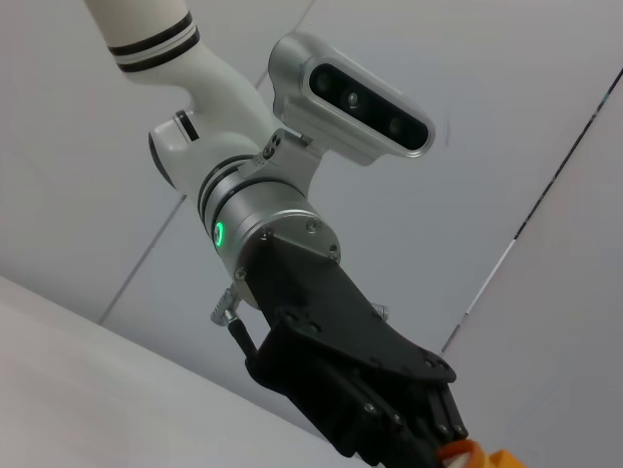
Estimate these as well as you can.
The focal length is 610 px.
Let me know the depth of pixel (560, 78).
86.4 cm.
In this picture, how far from the camera is pixel (151, 104)?
74.9 cm.
Give me the direct distance from pixel (80, 362) to pixel (490, 314).
55.2 cm.
Determine the additional camera distance of pixel (449, 198) over pixel (80, 362).
23.9 cm.
What is the distance between the camera and pixel (490, 314)?
87.5 cm.
